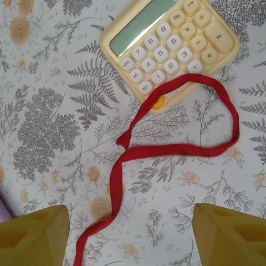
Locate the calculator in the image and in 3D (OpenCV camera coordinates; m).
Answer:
(171, 41), at (0.043, -0.103, 0.243)

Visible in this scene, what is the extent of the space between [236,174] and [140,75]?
0.164m

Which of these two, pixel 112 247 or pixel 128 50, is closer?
pixel 128 50

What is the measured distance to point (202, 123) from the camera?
266 mm

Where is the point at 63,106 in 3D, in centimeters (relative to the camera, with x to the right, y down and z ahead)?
(-10.4, -4.0, 32.0)

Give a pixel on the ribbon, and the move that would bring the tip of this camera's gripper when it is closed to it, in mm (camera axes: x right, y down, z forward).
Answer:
(171, 149), offset (50, -14, 184)

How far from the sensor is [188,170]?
275 millimetres

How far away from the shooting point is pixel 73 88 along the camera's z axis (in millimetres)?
313

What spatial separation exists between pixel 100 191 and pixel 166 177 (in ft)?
0.327

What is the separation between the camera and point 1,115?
0.356 meters

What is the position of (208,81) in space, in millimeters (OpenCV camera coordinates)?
(84, -58, 244)

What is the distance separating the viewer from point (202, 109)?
265mm

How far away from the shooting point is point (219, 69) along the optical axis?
0.237 m

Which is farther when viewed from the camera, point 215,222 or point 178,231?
point 178,231

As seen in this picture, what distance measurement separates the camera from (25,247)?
2.35 inches

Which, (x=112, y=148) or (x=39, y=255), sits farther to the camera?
(x=112, y=148)

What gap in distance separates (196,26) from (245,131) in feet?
0.431

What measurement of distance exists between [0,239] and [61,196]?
0.925 feet

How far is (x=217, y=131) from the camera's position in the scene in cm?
26.1
